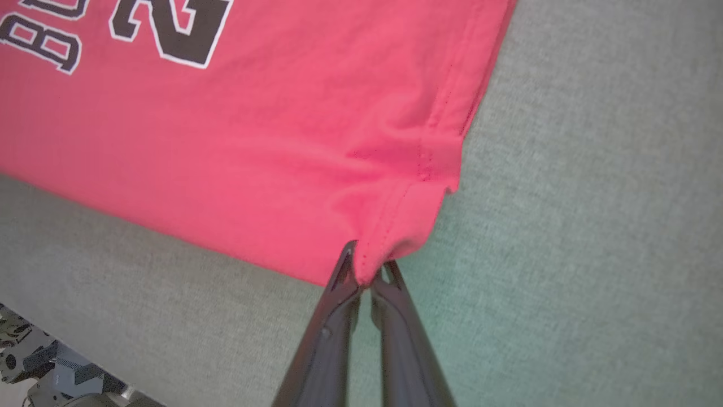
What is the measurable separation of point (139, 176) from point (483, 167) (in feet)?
0.606

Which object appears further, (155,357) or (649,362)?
(155,357)

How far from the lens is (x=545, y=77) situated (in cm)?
13.3

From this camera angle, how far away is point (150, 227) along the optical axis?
154 mm

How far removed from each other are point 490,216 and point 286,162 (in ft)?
0.345

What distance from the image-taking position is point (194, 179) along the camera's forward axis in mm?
148

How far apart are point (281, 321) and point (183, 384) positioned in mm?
81

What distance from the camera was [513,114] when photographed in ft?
0.438

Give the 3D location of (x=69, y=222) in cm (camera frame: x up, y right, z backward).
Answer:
(0.3, -18.5, -16.9)

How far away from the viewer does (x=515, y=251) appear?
0.437 feet

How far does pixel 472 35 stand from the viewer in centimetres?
13.3

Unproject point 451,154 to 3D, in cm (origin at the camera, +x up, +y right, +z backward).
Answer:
(3.4, 4.2, -13.0)

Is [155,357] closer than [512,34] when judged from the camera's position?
No

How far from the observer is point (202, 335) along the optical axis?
15.9 centimetres

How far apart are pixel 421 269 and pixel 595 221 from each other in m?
0.085

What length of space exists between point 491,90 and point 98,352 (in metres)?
0.286

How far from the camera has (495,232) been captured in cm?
13.4

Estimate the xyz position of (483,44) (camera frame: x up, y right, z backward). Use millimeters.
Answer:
(89, 59, -133)

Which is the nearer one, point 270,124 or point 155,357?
point 270,124

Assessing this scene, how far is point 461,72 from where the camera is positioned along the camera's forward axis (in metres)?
0.134

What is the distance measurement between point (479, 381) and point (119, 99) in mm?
252
